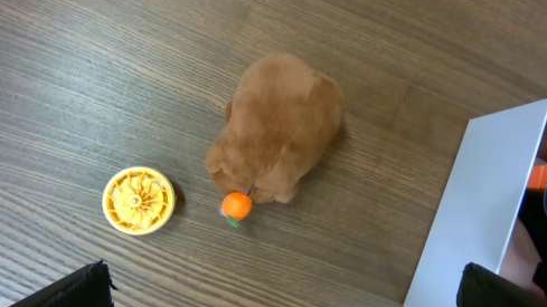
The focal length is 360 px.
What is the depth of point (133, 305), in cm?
28.4
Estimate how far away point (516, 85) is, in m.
0.370
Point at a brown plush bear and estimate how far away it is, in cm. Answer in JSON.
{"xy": [284, 107], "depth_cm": 23.1}
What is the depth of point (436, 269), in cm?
30.2
